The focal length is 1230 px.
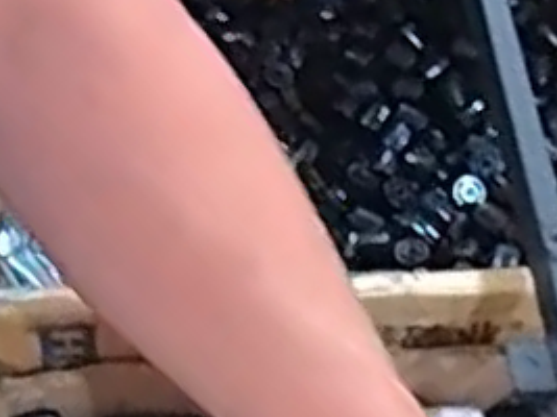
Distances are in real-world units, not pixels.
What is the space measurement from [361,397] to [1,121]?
157 mm

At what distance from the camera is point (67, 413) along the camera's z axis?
2.293 ft

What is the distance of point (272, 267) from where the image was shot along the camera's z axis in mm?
425

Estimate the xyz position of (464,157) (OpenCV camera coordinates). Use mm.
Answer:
(128, -35, 883)

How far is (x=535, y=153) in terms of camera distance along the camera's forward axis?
25.81 inches

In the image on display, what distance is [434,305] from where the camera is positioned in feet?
2.236

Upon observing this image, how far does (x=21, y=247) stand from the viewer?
0.786m

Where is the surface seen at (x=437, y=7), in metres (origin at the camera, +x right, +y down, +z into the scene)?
(0.119, -0.153, 0.967)

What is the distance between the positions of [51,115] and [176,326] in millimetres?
87

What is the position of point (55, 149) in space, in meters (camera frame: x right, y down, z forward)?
(-0.077, -0.021, 0.422)

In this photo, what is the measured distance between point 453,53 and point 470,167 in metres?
0.100

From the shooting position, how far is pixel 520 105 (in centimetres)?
67.0

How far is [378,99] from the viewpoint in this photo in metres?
0.907

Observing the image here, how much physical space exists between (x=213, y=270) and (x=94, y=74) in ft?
0.257

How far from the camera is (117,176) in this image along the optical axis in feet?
1.386

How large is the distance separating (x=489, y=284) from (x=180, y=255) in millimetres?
290

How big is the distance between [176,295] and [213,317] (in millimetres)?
16

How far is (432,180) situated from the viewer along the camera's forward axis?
34.66 inches
